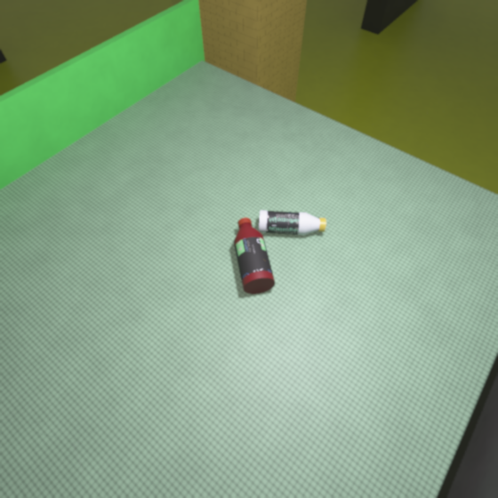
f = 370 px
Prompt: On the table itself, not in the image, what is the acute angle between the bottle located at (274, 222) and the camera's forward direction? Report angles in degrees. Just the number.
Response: 86

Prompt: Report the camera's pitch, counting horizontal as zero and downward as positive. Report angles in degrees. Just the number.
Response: 56

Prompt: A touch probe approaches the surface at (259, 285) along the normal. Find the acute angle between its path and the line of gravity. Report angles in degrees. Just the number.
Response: 90

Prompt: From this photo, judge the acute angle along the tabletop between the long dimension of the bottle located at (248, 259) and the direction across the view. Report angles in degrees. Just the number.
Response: 79

